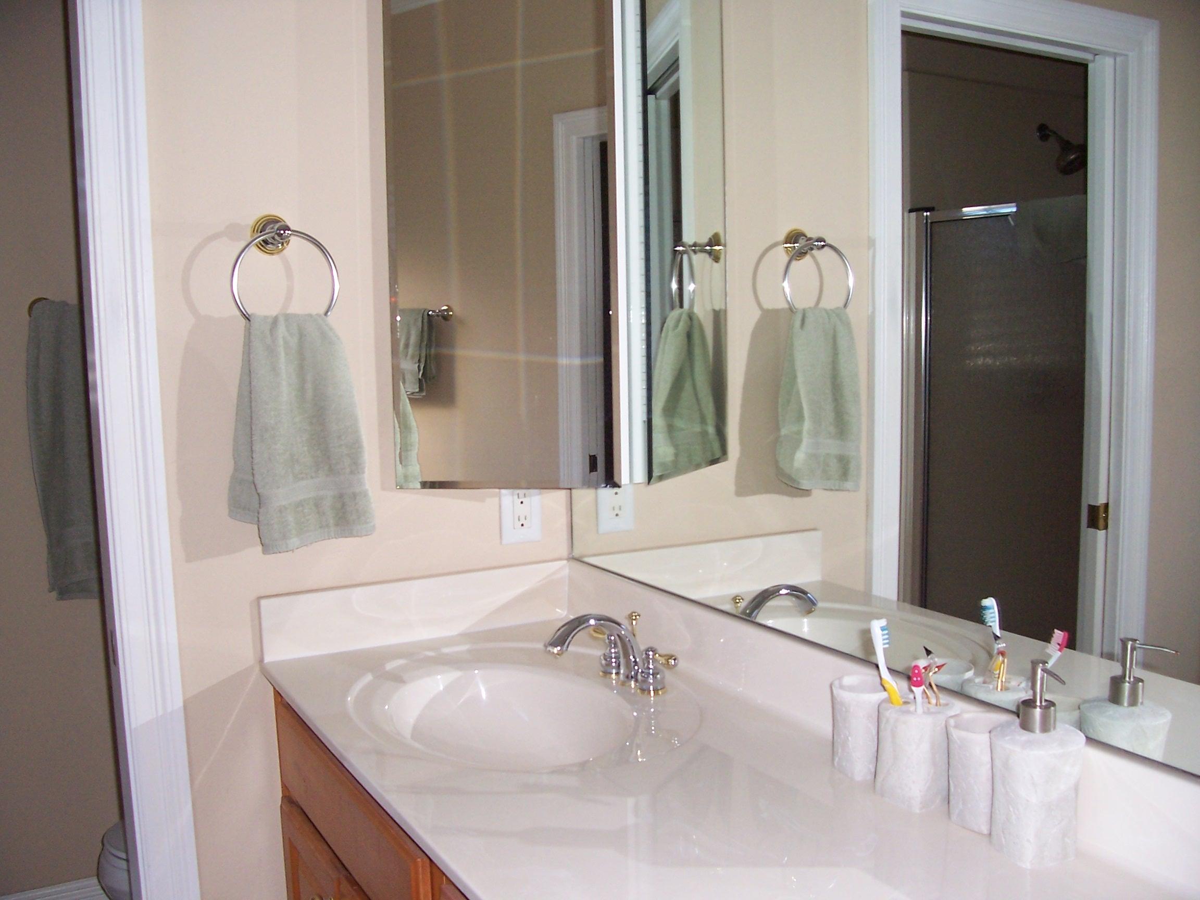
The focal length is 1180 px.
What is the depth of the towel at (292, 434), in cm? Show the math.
Endpoints: (273, 315), (306, 546)
Real span ~ 35.2 cm
Span in pixels = sqrt((306 - 273)**2 + (546 - 315)**2) = 233 px
Distance = focal length * real span / span in pixels = 1180 * 35.2 / 233 = 178.3 cm
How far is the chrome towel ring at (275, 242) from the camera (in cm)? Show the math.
Endpoints: (230, 275), (338, 275)
Real span ~ 16.3 cm
Span in pixels = 338 - 230 = 108 px
Distance = focal length * real span / span in pixels = 1180 * 16.3 / 108 = 178.1 cm
